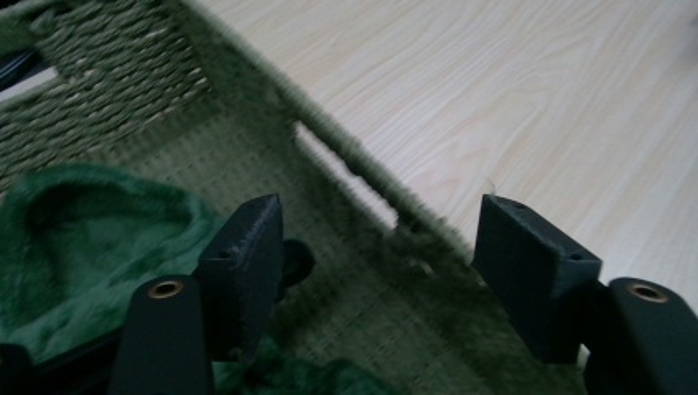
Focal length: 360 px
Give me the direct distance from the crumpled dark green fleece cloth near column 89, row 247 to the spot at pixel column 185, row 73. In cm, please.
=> around 15.0 centimeters
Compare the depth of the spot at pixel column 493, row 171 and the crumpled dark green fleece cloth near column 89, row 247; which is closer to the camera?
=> the crumpled dark green fleece cloth near column 89, row 247
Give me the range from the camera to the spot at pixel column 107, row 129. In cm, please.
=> around 28.0 centimeters
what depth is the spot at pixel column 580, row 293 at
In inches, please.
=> around 2.8 inches
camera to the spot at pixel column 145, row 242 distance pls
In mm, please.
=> around 248 millimeters
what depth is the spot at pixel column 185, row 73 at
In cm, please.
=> around 28.9 centimeters
